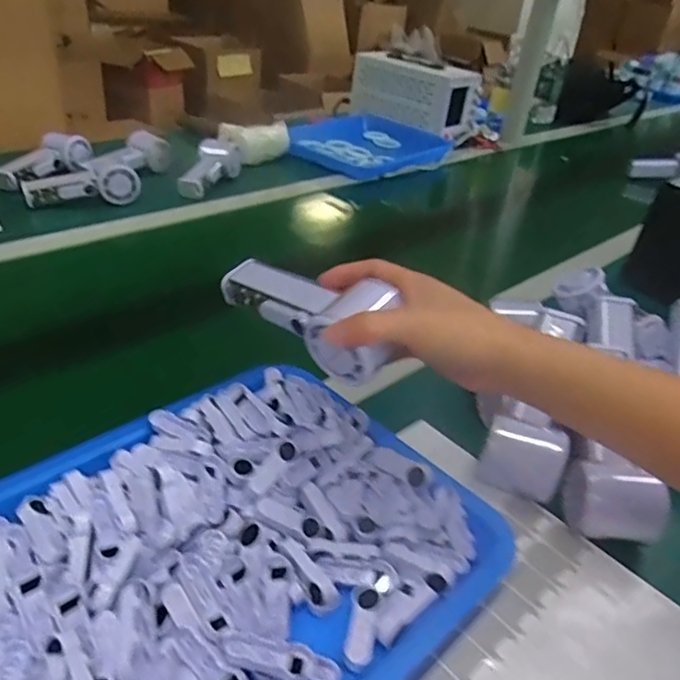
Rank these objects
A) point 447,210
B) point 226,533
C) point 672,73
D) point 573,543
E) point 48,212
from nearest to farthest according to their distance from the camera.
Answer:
1. point 226,533
2. point 573,543
3. point 48,212
4. point 447,210
5. point 672,73

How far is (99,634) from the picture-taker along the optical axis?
0.320m

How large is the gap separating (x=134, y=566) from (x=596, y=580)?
0.314m

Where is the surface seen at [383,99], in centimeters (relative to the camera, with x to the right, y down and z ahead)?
(10.0, -54.9, 136.0)

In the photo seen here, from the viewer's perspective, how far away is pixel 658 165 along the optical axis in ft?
4.149

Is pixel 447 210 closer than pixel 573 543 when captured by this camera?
No

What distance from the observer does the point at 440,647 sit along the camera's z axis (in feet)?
1.204

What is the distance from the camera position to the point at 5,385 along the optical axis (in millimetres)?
690

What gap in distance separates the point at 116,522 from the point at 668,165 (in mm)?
1316

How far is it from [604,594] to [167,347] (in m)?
0.564

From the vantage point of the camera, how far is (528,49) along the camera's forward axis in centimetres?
126.9

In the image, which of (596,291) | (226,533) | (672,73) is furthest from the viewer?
(672,73)

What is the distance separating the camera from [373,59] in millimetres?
1321

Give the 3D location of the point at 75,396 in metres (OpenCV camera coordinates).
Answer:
(-0.321, 0.069, 0.720)

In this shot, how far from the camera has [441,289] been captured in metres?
0.397

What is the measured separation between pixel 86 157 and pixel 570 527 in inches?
34.80

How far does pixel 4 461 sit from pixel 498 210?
1268mm

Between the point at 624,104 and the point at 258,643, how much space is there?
2013 millimetres

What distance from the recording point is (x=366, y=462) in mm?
450

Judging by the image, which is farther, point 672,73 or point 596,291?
point 672,73

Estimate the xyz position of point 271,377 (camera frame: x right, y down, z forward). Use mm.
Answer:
(-59, 32, 514)

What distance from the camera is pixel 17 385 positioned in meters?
0.697

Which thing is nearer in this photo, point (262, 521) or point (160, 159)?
point (262, 521)
